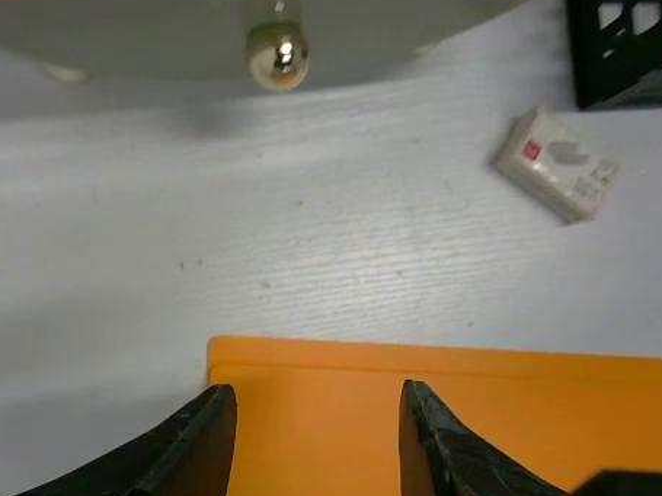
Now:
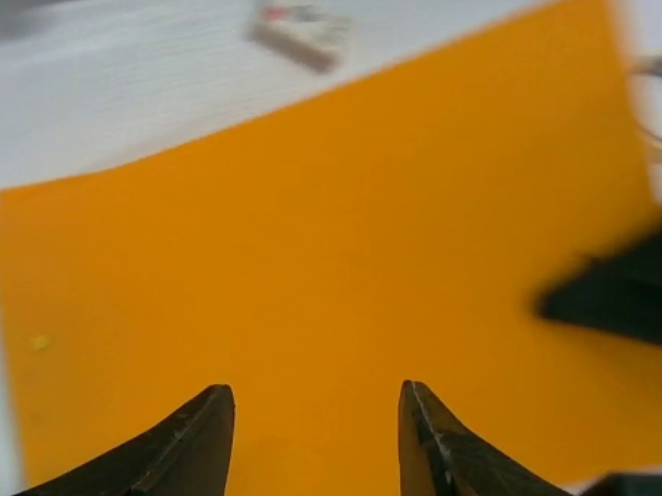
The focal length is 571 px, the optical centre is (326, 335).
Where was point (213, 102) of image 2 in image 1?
[432, 246]
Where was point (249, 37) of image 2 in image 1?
[491, 163]
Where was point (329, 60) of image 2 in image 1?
[578, 214]
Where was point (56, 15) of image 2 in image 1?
[268, 110]
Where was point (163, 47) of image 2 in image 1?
[387, 166]
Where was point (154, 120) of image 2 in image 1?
[360, 261]
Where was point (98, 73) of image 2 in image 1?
[305, 192]
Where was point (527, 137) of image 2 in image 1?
out of view
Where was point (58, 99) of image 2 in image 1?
[254, 221]
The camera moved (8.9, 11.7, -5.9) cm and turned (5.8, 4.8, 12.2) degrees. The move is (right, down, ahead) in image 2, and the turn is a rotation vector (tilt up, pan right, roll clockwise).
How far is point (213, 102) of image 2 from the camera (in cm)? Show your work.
Match in image 1: (432, 246)
Lens distortion: small
Without the rotation = (432, 246) rotated by (-5.8, -4.8, -12.2) degrees = (368, 290)
Parallax in y = 290 - 102 = 188 px
Pixels from centre = 290 - 335 = -45 px
Depth = (focal length * move down - pixels from centre * move ahead) / parallax = (571 * 11.7 - (-45) * (-5.9)) / 188 = (6680.7 - 265.5) / 188 = 6415.2 / 188 = 34.1 cm
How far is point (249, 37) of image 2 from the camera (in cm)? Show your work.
Match in image 1: (491, 163)
Lens distortion: small
Without the rotation = (491, 163) rotated by (-5.8, -4.8, -12.2) degrees = (405, 202)
Parallax in y = 202 - 37 = 165 px
Pixels from centre = 202 - 335 = -133 px
Depth = (focal length * move down - pixels from centre * move ahead) / parallax = (571 * 11.7 - (-133) * (-5.9)) / 165 = (6680.7 - 784.7) / 165 = 5896 / 165 = 35.7 cm
